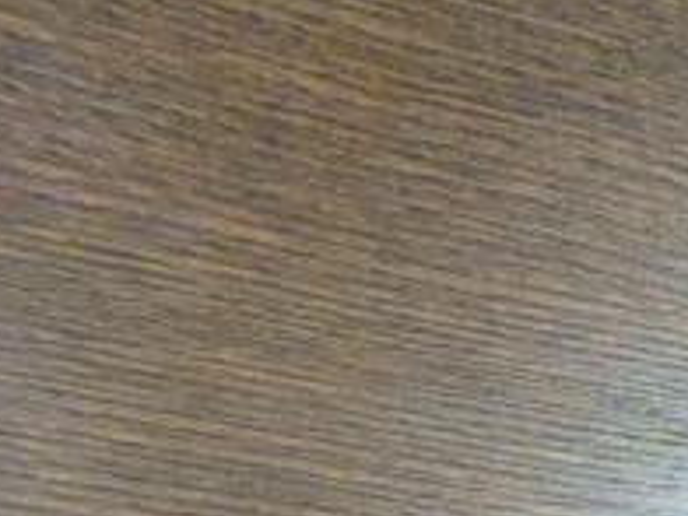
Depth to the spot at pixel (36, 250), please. 15.8 centimetres.
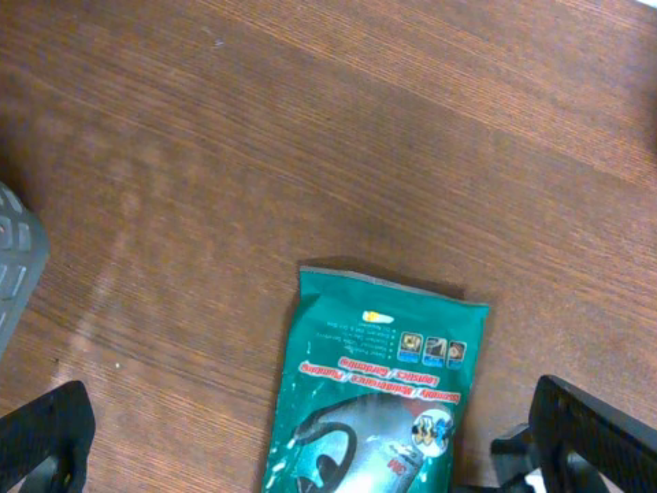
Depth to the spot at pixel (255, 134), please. 34.4 centimetres.
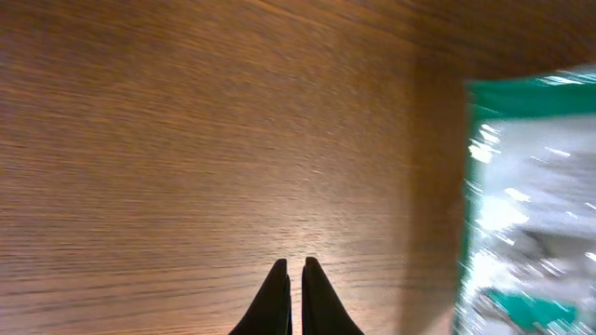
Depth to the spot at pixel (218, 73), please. 13.5 centimetres.
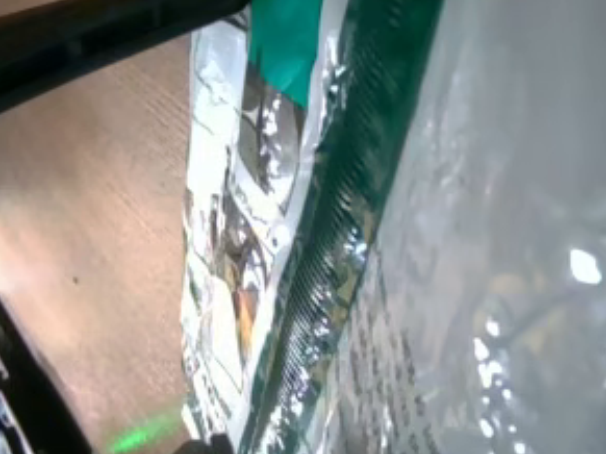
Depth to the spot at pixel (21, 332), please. 50.2 centimetres.
